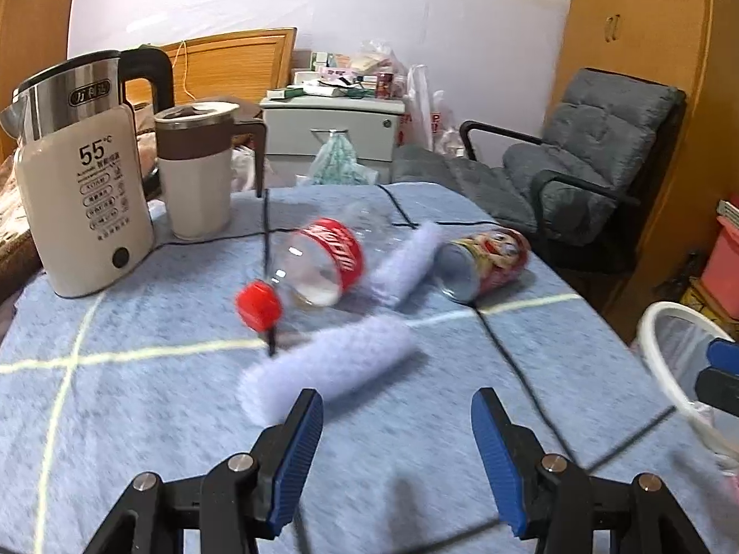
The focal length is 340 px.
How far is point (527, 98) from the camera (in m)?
1.15
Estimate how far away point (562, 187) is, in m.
0.59
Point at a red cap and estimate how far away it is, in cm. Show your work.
Position in the image: (259, 307)
Endpoints: (245, 287), (273, 326)
Apparent size = sqrt((273 - 245)**2 + (326 - 287)**2) = 48 px
Actual size ~ 3.1 cm
Depth = focal length * actual size / apparent size = 340 * 3.1 / 48 = 22.0 cm
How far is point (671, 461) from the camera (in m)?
0.17
